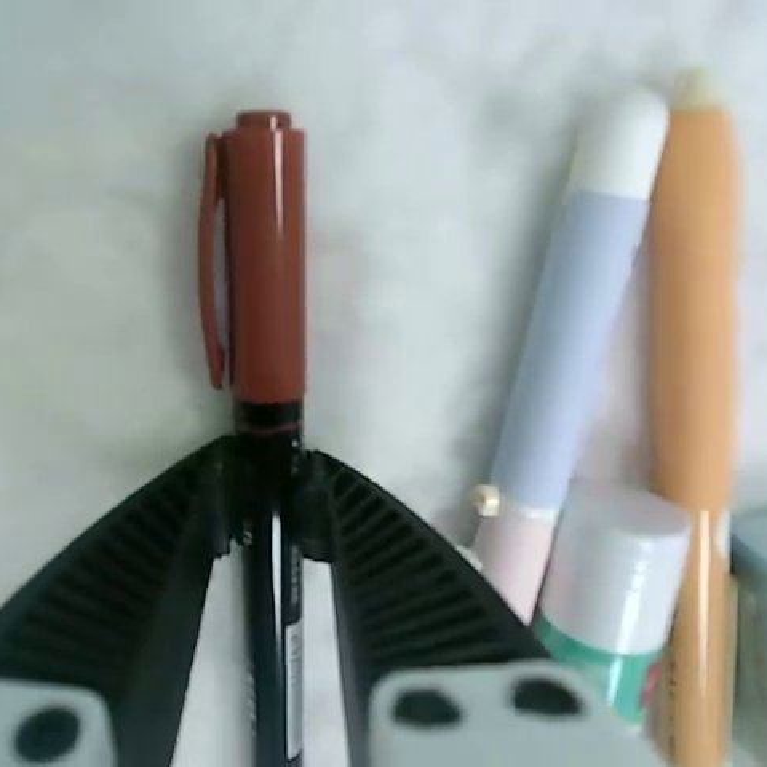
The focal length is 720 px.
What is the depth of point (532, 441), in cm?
11.9
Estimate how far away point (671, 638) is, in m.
0.136
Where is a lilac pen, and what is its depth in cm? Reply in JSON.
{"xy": [566, 336], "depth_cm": 11.5}
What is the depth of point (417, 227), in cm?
11.8
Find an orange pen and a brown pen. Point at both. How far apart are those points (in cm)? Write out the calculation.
Orange pen: pixel (694, 320), depth ~ 11.7 cm
Brown pen: pixel (254, 256), depth ~ 11.1 cm
Gap in the image plane ~ 7.1 cm
Depth gap = 11.7 - 11.1 = 0.6 cm
Total distance = sqrt(gap in the image plane**2 + depth gap**2) = sqrt(7.1**2 + 0.6**2) = 7.1 cm
